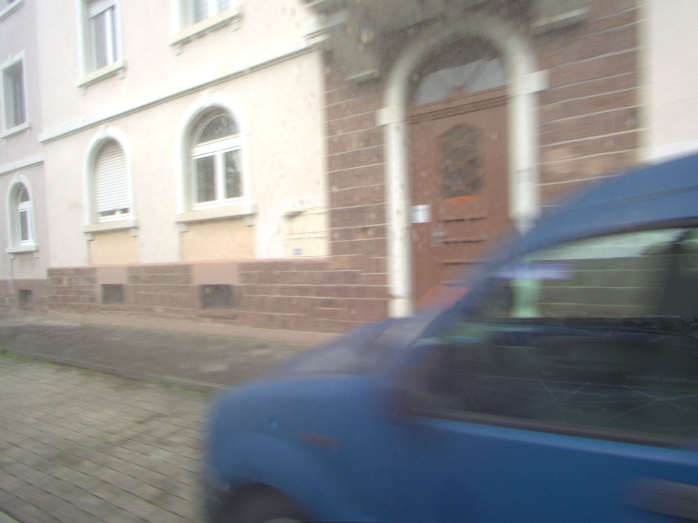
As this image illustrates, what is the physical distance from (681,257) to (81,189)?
10632 mm

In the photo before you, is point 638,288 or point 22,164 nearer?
point 638,288

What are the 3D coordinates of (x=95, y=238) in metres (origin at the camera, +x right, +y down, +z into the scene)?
(-5.47, -0.47, 9.09)

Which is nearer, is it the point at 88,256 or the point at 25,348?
the point at 25,348

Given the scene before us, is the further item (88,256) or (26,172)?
(26,172)

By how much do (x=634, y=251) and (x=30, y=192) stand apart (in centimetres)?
1329

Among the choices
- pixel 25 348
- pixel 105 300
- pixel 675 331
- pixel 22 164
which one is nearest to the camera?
pixel 675 331

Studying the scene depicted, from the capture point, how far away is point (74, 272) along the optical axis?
9452 millimetres

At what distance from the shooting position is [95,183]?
30.0 ft

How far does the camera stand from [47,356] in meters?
6.37

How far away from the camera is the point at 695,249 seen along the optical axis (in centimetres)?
117

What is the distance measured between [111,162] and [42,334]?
356 cm

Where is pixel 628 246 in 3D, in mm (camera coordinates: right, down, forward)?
(747, -37, 1170)

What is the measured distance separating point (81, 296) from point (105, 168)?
9.04 feet

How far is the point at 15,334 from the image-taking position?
8214 millimetres

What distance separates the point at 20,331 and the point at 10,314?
142 inches

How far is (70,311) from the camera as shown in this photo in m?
9.57

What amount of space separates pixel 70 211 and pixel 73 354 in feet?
15.1

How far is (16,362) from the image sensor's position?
20.9 feet

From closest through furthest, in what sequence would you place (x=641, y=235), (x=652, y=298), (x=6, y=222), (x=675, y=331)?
(x=641, y=235), (x=652, y=298), (x=675, y=331), (x=6, y=222)

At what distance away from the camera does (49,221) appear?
33.2ft

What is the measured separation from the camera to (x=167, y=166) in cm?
776

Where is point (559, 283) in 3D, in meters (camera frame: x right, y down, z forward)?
(0.58, 0.06, 1.20)
